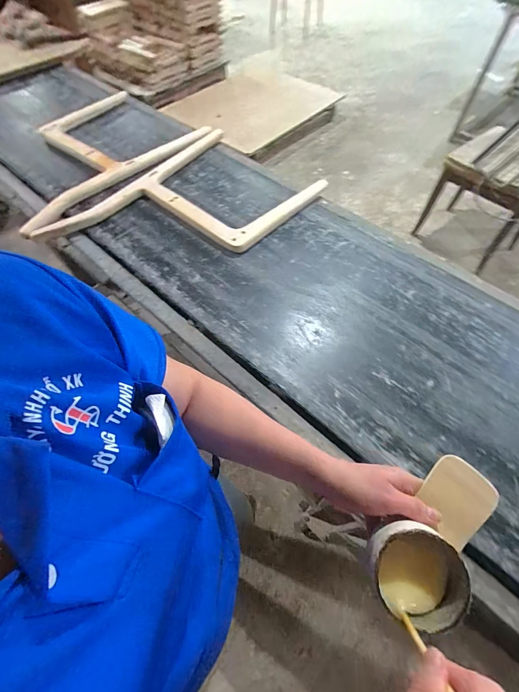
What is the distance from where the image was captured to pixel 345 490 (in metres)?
0.35

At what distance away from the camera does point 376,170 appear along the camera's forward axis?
2460 mm

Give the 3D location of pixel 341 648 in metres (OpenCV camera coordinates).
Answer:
(0.259, 0.951, 1.035)

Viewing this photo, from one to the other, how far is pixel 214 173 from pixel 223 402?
3.224 ft

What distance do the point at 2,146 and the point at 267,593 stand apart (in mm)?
1731

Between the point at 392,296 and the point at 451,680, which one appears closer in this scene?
the point at 451,680

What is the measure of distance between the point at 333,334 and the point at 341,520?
655 millimetres

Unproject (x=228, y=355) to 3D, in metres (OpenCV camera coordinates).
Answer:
(-0.074, 0.022, 0.788)

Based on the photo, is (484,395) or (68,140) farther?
(68,140)

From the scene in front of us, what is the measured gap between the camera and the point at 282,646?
1.06 m

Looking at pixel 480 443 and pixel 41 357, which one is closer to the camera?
pixel 41 357

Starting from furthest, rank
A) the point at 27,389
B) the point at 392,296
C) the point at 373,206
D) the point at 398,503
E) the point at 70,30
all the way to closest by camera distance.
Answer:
the point at 373,206 > the point at 70,30 > the point at 392,296 > the point at 398,503 > the point at 27,389

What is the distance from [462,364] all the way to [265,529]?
2.975 ft

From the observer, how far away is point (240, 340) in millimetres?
794

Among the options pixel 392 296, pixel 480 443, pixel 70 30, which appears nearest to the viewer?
pixel 480 443

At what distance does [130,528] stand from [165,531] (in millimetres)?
31

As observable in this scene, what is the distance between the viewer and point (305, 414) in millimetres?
713

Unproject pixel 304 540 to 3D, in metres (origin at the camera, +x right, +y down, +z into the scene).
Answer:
(0.163, 0.704, 1.194)

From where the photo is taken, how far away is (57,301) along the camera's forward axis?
8.49 inches

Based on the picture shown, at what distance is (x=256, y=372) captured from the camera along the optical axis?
2.473 ft

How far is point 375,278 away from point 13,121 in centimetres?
139.3

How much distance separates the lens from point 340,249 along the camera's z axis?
3.166 feet

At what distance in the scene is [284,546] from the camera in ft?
3.92
